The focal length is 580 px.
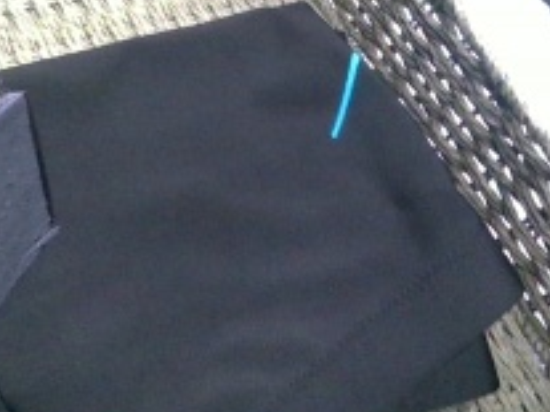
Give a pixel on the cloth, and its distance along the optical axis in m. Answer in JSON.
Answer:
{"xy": [243, 251], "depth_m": 0.199}

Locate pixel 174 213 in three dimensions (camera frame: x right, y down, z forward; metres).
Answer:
(-0.035, 0.003, 0.200)

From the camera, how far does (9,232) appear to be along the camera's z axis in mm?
77

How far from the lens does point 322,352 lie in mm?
187

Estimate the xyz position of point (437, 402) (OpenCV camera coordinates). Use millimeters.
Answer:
(53, 64, 193)

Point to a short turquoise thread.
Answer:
[346, 97]

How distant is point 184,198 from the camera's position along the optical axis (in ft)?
0.666

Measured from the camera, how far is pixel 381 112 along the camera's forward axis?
0.212 meters

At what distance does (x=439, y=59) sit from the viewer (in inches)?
8.75

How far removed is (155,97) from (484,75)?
12.2 cm

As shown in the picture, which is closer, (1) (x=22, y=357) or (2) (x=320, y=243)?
(1) (x=22, y=357)

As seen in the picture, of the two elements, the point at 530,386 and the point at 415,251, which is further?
the point at 530,386

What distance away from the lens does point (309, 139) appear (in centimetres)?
21.7

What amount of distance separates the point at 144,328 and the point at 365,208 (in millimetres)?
85

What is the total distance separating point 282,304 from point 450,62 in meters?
0.112

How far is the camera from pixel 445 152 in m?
0.240

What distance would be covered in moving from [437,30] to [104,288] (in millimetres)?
152

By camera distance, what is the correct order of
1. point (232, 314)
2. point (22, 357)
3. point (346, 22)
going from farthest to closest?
1. point (346, 22)
2. point (232, 314)
3. point (22, 357)

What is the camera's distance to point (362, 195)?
0.680 ft
